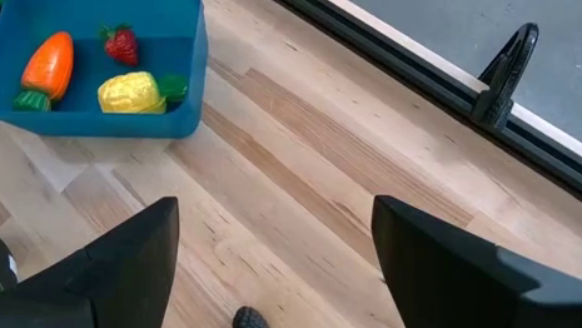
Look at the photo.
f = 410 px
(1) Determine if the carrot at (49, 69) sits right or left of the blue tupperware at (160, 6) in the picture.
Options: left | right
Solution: left
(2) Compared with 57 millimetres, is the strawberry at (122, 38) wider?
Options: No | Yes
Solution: No
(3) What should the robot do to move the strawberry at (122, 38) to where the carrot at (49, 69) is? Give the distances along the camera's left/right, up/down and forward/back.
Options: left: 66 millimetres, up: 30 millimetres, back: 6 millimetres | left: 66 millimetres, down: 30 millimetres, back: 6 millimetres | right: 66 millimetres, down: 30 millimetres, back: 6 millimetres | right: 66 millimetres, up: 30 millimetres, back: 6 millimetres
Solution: left: 66 millimetres, down: 30 millimetres, back: 6 millimetres
